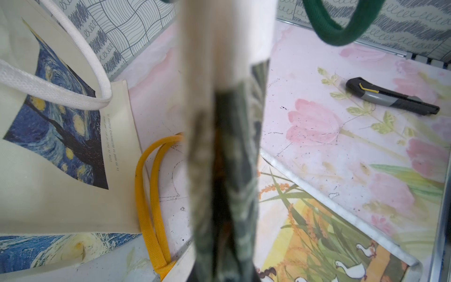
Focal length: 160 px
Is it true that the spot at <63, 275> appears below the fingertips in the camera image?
Yes
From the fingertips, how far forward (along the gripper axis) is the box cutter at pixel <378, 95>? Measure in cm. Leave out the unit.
24.5
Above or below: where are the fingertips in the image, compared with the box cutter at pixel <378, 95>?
Below
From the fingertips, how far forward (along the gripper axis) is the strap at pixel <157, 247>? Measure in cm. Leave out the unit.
8.5
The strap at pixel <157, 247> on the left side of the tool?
Yes
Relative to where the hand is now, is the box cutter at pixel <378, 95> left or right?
right
